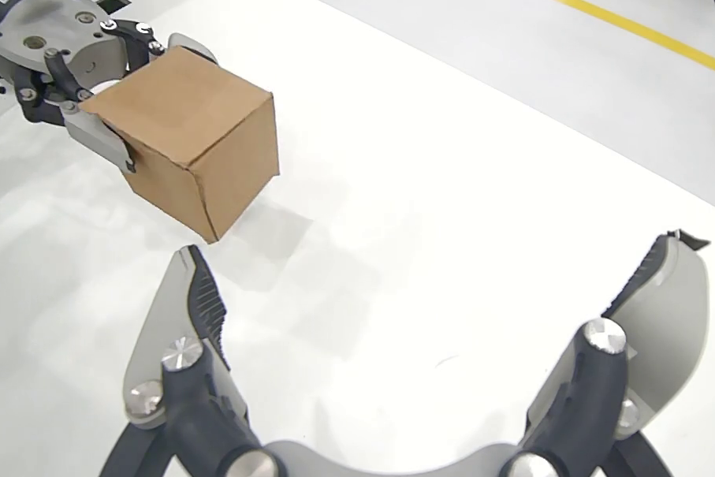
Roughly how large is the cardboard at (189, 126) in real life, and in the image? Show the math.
Actual span: about 11.0 cm
Opposite edges: (133, 190), (235, 76)
Apparent span = sqrt((235 - 133)^2 + (190 - 76)^2) = 153 px
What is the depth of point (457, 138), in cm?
42.2
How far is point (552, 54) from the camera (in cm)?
150.9
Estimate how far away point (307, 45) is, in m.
0.498
